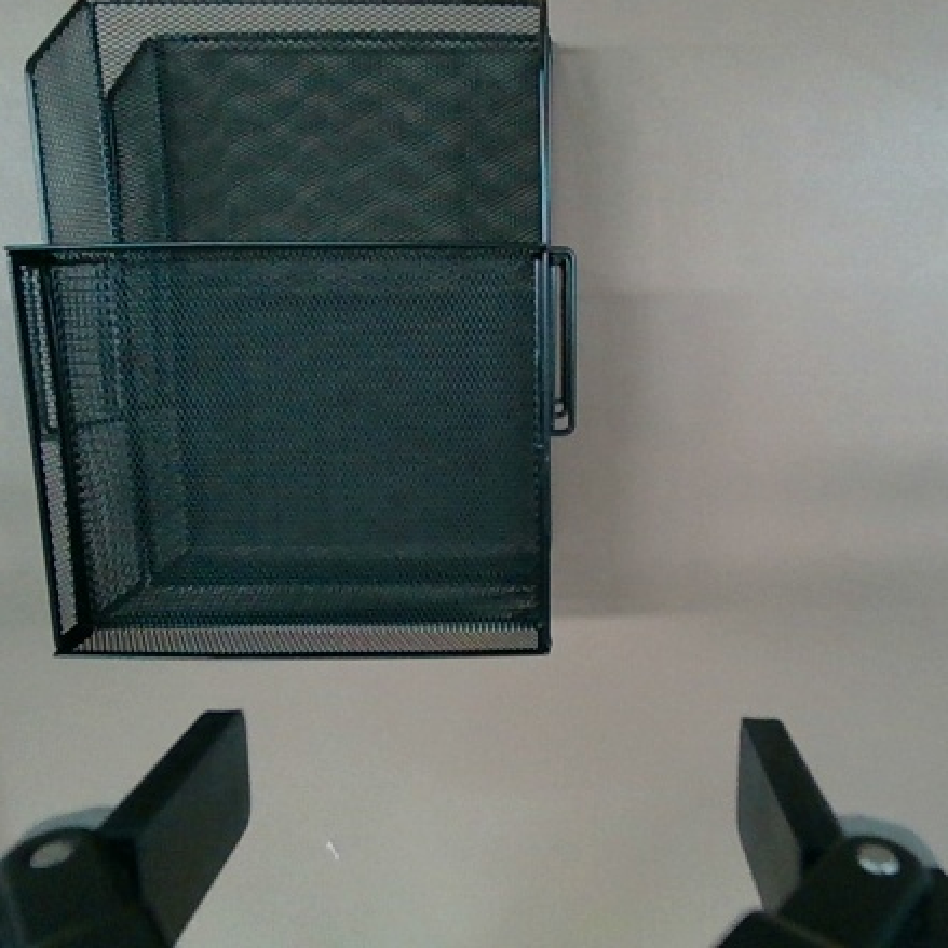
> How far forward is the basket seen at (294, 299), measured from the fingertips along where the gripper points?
37.5 cm.
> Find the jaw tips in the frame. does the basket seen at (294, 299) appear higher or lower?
Higher.
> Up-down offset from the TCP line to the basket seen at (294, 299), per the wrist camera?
Up by 10.1 cm.
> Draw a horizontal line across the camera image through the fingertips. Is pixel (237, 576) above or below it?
Above.
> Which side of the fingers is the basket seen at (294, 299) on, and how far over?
Left by 15.0 cm.
